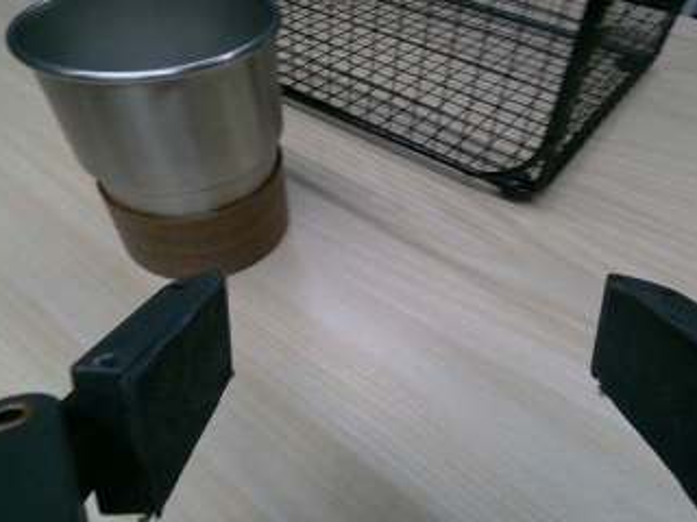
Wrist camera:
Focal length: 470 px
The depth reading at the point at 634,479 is 13 centimeters.
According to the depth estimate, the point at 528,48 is 33 centimeters from the camera.
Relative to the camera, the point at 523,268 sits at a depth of 19 centimeters.
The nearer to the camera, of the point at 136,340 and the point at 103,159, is the point at 136,340.
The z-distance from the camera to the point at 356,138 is 25 centimeters.
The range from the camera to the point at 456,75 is 30 centimeters.
